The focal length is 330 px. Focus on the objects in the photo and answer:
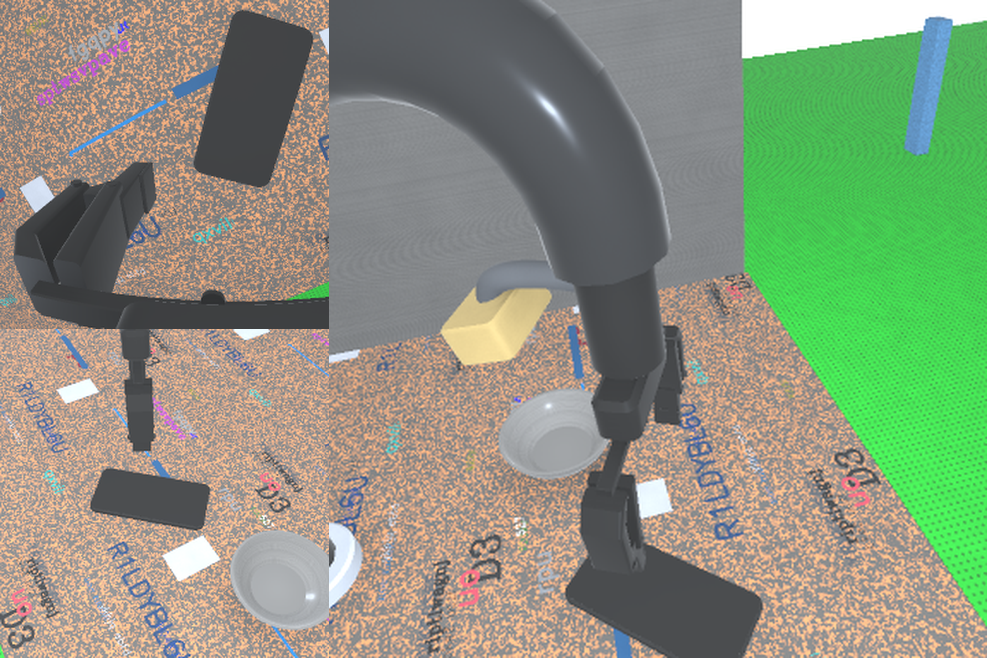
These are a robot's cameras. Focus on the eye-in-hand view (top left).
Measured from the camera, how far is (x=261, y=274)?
1.134 ft

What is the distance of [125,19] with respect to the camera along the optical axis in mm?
277

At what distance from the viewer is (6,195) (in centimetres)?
37.7

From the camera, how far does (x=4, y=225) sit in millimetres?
396

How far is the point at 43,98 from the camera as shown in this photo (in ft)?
1.05

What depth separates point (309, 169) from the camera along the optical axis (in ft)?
0.96

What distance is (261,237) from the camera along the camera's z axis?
32.8 centimetres
